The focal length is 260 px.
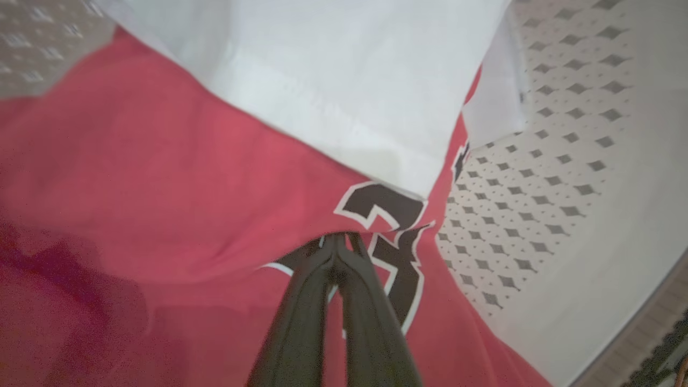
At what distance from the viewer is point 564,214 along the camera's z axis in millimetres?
137

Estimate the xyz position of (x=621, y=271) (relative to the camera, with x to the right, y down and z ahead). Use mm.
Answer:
(125, 39, 109)

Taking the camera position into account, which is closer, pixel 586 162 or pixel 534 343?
pixel 534 343

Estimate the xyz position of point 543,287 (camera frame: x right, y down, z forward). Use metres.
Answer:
(0.099, 0.051, 0.125)

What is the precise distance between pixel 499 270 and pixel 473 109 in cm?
10.3

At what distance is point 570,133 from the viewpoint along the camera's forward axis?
0.466ft

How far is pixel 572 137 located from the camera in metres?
0.141

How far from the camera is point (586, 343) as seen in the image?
103 millimetres

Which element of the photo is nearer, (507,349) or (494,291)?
(507,349)

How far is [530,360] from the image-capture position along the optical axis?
11.1 cm

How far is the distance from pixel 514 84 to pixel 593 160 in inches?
2.36

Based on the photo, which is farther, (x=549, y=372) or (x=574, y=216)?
(x=574, y=216)

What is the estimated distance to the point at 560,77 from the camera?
0.439 ft

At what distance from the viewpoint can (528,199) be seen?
0.505 ft

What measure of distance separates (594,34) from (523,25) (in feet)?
0.104

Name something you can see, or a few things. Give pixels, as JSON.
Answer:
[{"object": "large black number", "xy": [387, 206]}]

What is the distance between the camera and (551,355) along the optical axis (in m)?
0.108

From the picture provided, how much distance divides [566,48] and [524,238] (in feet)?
0.327
